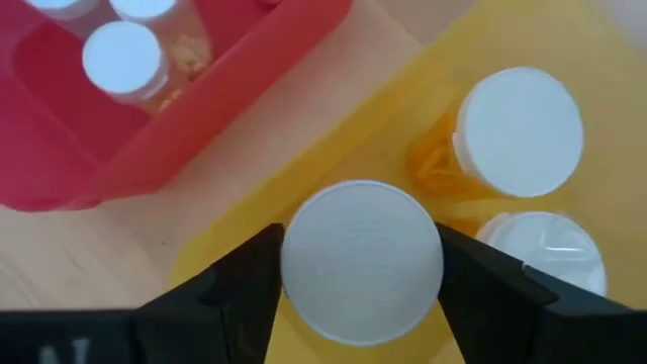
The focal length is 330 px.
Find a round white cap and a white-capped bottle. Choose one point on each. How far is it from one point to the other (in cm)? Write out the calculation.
Round white cap: at (538, 237), depth ≈ 11.1 cm
White-capped bottle: at (172, 18), depth ≈ 12.0 cm
Offset across the image ≈ 15.1 cm
Depth offset = 12.0 - 11.1 = 0.9 cm
Total distance = sqrt(offset across the image^2 + depth offset^2) = sqrt(15.1^2 + 0.9^2) = 15.1 cm
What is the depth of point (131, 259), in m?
0.161
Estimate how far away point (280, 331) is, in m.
0.162
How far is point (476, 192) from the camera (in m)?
0.128
